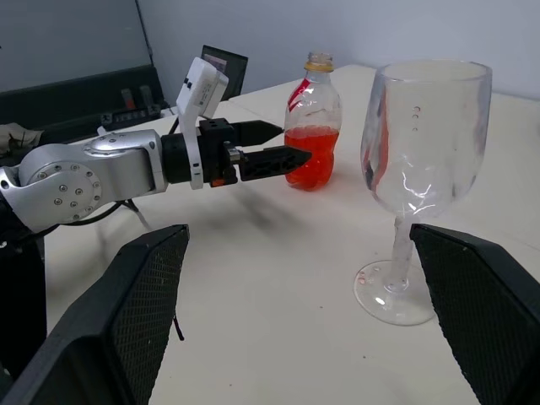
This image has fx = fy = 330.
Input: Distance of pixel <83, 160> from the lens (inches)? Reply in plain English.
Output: The camera sees pixel <83, 160> at a depth of 11 in.
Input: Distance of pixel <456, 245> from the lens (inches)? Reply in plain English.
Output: The camera sees pixel <456, 245> at a depth of 3 in.
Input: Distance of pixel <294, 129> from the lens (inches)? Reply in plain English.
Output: The camera sees pixel <294, 129> at a depth of 15 in.
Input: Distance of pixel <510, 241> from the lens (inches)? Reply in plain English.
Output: The camera sees pixel <510, 241> at a depth of 12 in.
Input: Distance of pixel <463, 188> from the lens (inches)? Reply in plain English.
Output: The camera sees pixel <463, 188> at a depth of 7 in.
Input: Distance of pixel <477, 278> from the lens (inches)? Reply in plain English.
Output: The camera sees pixel <477, 278> at a depth of 3 in.
